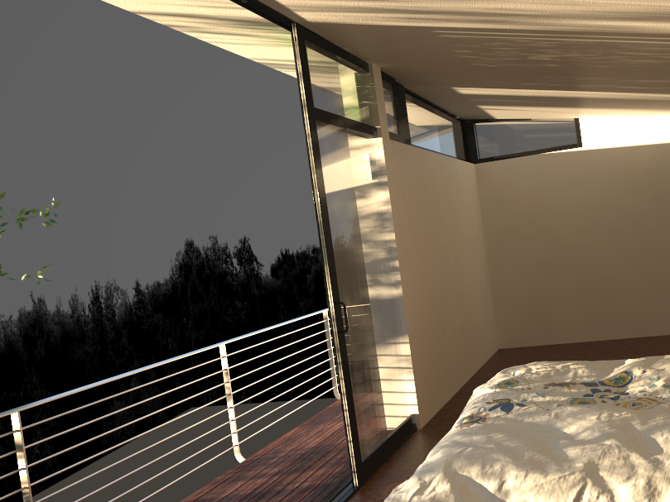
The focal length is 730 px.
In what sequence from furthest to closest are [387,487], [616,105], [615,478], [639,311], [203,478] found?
[203,478] > [639,311] > [616,105] > [387,487] > [615,478]

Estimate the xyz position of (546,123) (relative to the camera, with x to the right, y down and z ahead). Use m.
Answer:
(2.18, -1.32, 7.38)

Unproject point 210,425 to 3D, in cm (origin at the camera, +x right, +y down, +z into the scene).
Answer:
(-614, 872, 3741)

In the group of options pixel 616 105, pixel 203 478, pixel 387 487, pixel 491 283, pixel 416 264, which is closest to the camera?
pixel 387 487

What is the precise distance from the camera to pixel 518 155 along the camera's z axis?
7.50 meters

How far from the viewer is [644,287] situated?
7004 millimetres

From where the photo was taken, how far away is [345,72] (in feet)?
14.7

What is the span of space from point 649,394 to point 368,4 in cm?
216

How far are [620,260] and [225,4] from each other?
5.00m

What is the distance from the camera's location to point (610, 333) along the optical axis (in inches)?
282

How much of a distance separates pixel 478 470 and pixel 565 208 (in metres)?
5.59

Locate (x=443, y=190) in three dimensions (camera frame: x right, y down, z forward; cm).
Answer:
(93, -52, 623)

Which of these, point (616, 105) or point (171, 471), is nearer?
point (616, 105)

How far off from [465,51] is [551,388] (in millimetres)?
2320

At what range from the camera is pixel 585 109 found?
6.64 meters

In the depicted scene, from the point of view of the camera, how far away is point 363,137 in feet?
15.3

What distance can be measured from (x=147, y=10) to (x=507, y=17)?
1.82m

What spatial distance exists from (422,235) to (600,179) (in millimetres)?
2652

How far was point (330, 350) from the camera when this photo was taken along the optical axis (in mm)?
6364

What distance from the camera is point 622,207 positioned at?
7.05 meters

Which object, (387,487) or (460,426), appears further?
(387,487)

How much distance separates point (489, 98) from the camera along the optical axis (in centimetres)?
617

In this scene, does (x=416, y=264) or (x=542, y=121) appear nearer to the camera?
(x=416, y=264)
